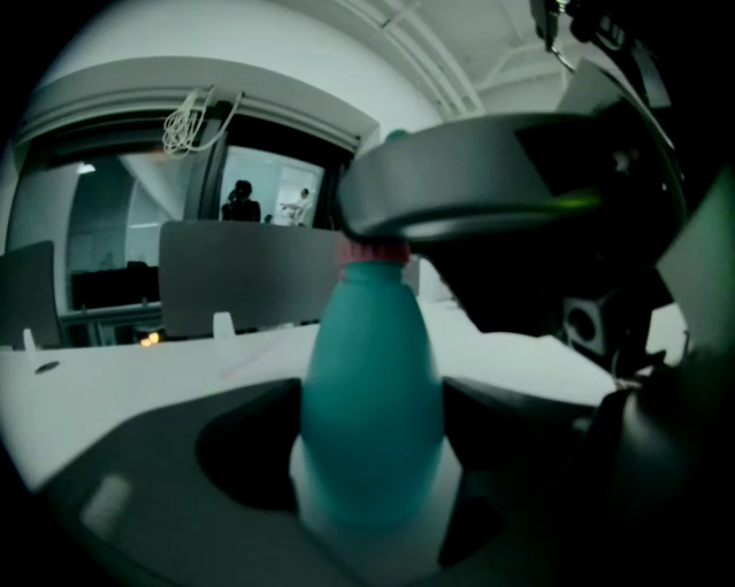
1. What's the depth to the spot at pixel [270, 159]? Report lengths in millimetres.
3043 mm
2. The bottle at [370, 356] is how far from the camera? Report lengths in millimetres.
61 mm
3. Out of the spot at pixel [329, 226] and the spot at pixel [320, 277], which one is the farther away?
the spot at pixel [329, 226]
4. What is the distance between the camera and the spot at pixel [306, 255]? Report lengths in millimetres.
406 mm
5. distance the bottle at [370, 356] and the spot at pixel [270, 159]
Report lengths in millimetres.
4812 mm
